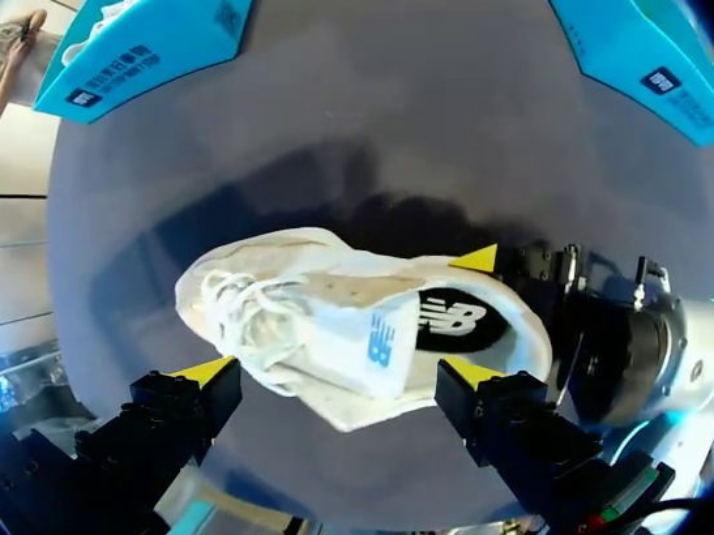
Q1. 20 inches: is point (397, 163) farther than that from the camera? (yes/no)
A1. No

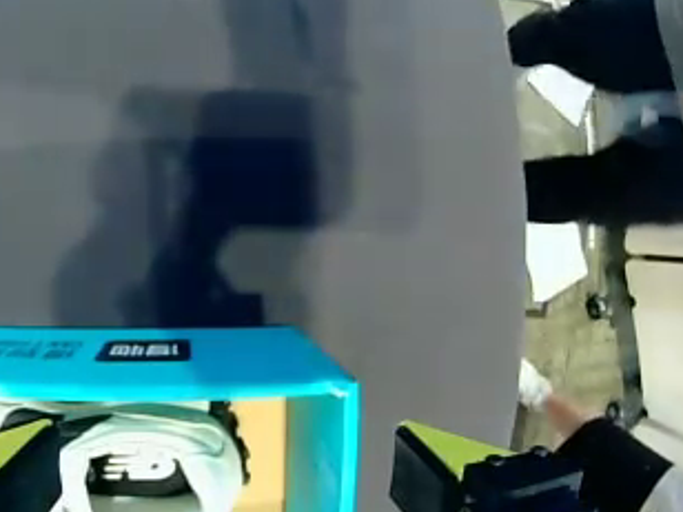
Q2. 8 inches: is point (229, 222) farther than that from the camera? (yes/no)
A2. Yes

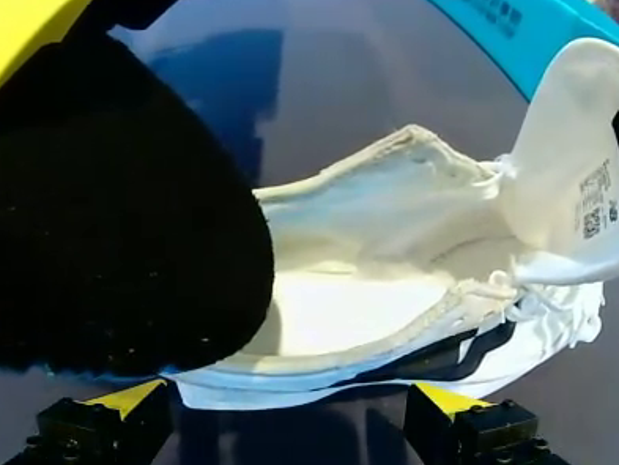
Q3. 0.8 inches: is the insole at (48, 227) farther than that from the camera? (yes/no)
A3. Yes

